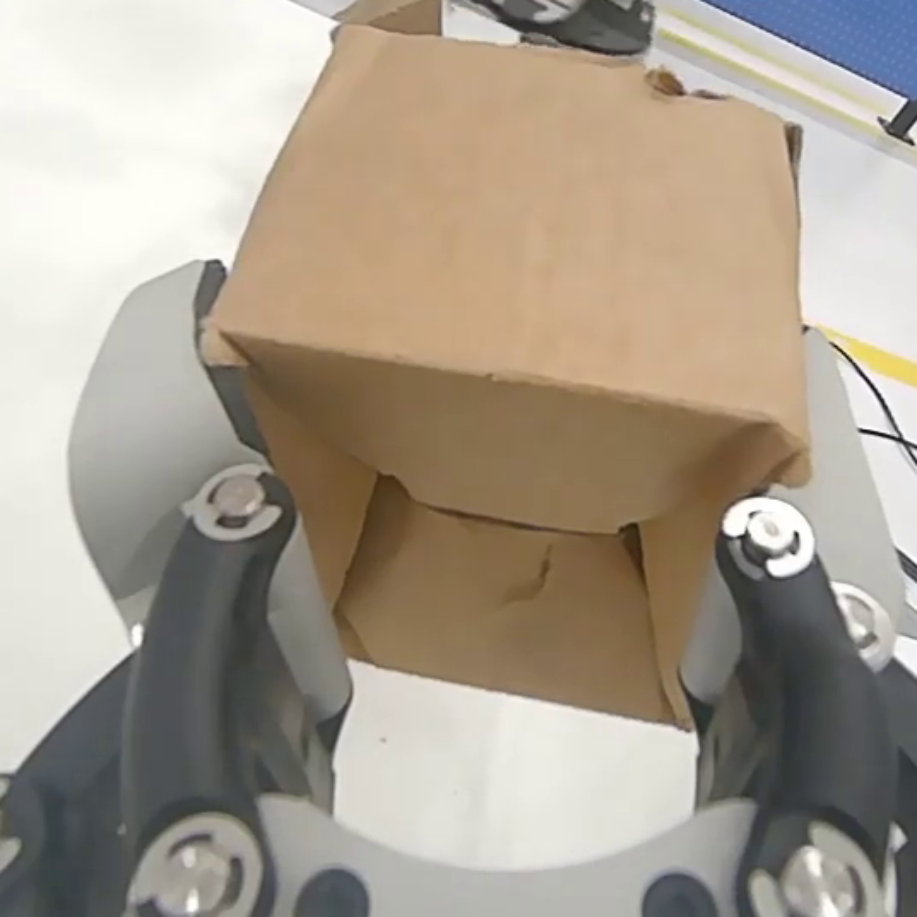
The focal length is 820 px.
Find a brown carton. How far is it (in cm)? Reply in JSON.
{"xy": [512, 324], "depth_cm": 10.6}
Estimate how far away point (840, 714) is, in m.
0.072
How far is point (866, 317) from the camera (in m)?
2.085
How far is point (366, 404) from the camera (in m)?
0.112
